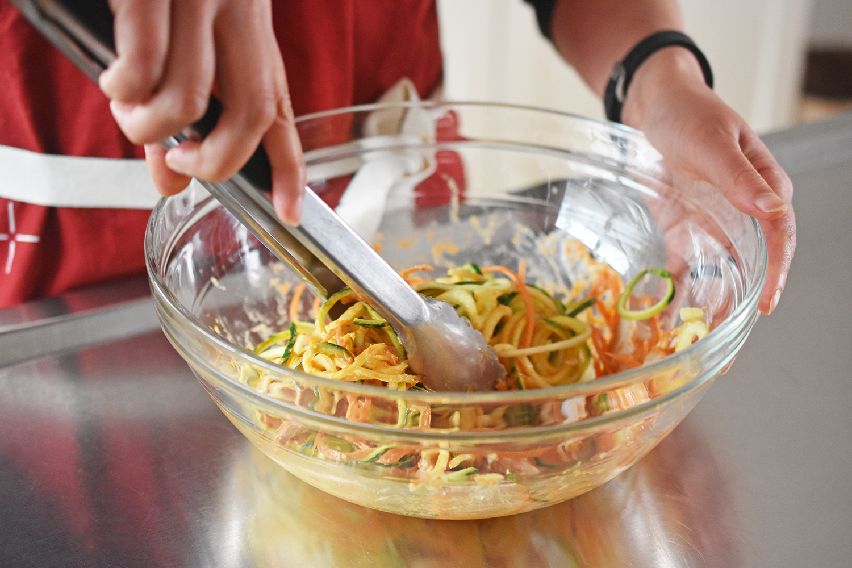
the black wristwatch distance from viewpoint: 50 centimeters
